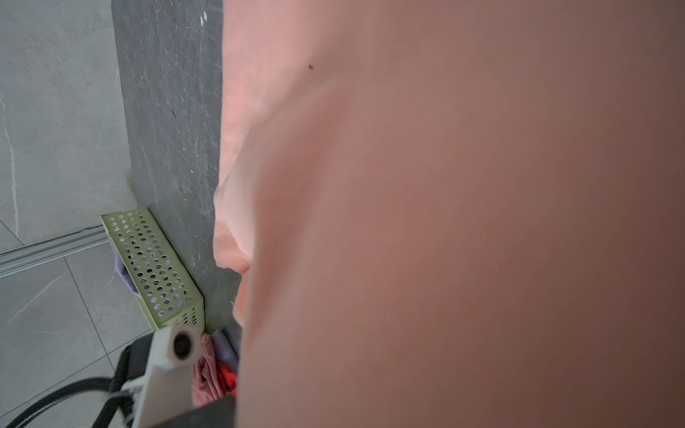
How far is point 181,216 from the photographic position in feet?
1.24

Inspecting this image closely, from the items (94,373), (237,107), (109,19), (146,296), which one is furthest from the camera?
(94,373)

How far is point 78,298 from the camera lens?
1.804 ft

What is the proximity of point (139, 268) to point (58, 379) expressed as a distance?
336 millimetres

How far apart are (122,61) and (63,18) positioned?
7.0cm

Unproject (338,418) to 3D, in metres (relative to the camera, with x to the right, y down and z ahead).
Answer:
(-0.002, 0.061, 0.078)

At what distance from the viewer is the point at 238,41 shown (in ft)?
0.53

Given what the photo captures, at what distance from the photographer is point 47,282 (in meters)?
0.53

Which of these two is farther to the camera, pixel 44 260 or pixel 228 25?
pixel 44 260

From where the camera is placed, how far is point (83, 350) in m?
0.52

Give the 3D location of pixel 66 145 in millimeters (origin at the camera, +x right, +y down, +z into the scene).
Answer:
(-505, -118, 408)

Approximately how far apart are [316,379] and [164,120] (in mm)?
351

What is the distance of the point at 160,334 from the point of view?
0.13 m

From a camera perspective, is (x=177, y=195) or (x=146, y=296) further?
(x=146, y=296)

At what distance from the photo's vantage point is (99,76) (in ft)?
1.19

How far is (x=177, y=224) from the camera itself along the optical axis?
0.41 m

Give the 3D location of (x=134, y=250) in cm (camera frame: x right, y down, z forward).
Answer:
(-40.7, 6.7, 44.5)

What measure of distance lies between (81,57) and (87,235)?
1.566 ft

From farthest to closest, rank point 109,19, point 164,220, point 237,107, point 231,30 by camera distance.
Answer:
1. point 164,220
2. point 109,19
3. point 237,107
4. point 231,30

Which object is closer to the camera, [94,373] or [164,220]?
[164,220]

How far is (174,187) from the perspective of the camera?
352mm

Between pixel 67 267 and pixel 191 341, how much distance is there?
2.448ft

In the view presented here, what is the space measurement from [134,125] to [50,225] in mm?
390
